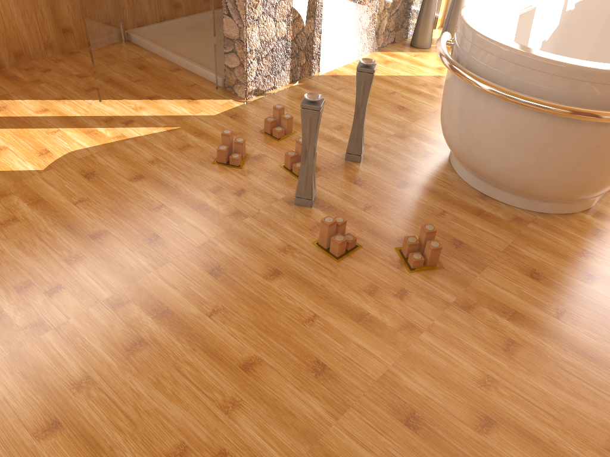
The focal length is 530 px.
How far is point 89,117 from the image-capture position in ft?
8.81

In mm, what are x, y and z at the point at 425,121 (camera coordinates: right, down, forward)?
(655, -584, 2883)

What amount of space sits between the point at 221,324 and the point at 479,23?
1493 millimetres

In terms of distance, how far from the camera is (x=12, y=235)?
1.96 meters

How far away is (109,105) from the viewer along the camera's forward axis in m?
2.80

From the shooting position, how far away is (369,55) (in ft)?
11.8

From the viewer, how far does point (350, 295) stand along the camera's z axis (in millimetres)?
1830

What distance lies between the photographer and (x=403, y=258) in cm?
199

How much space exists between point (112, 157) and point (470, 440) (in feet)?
6.17

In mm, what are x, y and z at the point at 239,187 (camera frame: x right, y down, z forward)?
(-282, -177, 2288)

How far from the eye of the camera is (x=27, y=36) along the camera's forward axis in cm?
309

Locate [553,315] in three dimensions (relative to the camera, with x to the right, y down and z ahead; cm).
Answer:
(85, 30, 182)

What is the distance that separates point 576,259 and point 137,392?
167 cm

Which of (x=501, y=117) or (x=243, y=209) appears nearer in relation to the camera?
(x=501, y=117)

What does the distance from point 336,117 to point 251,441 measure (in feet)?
6.22

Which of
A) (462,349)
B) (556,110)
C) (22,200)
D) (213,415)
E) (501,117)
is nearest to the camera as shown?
(213,415)

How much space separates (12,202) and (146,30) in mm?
1945

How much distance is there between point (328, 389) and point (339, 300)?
0.36 metres

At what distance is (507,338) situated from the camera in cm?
172

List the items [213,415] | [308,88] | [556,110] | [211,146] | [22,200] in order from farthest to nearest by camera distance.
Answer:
[308,88] > [211,146] > [22,200] > [556,110] > [213,415]

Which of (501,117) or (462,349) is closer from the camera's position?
(462,349)

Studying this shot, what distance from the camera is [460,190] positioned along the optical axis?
2379mm

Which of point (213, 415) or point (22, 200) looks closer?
point (213, 415)
